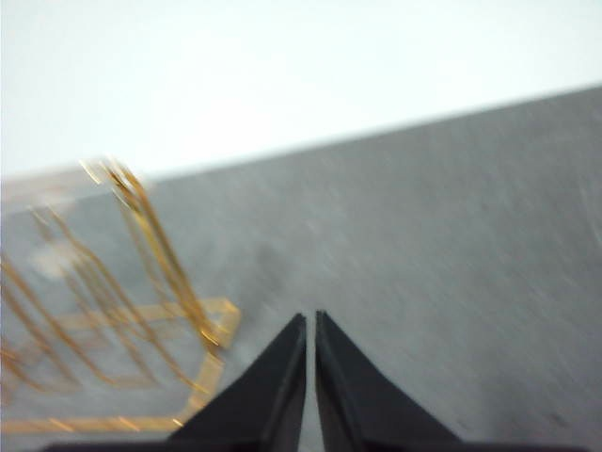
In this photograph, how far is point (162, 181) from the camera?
813 millimetres

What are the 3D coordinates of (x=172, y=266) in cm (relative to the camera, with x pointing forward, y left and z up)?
(33.0, 10.6, -3.2)

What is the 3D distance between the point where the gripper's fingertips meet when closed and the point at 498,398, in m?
0.20

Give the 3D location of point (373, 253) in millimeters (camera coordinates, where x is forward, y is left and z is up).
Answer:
(426, -66, -29)

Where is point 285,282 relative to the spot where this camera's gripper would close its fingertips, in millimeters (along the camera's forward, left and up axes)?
(301, 24, -29)

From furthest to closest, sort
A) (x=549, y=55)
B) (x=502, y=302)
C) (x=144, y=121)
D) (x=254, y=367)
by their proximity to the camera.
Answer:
(x=144, y=121)
(x=549, y=55)
(x=502, y=302)
(x=254, y=367)

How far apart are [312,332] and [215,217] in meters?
0.30

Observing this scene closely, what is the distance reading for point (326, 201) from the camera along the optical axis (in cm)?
55.1

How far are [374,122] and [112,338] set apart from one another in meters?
0.51

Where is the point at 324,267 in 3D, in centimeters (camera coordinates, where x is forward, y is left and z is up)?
(42.8, -1.6, -4.4)

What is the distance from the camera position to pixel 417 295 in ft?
1.18

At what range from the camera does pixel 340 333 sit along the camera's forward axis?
0.11 m

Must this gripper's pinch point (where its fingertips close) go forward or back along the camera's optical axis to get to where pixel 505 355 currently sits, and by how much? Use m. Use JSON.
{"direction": "forward", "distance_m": 0.163}

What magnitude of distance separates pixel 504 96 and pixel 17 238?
85.6cm

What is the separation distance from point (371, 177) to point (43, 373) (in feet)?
1.42

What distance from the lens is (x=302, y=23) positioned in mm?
649

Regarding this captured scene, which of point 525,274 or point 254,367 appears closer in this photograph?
point 254,367

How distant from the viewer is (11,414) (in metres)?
0.37

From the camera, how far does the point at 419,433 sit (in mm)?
68

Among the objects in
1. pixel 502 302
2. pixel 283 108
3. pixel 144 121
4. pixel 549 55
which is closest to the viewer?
pixel 502 302

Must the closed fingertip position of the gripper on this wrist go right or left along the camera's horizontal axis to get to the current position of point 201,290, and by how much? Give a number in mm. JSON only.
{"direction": "left", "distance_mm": 115}

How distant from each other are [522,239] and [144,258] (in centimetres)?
44.2

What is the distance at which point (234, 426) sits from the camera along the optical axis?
7.0 cm

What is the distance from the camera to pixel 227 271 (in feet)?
1.55

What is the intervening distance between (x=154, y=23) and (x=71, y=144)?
1.007 ft

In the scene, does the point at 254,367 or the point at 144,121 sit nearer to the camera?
the point at 254,367

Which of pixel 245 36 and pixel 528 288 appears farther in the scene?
pixel 245 36
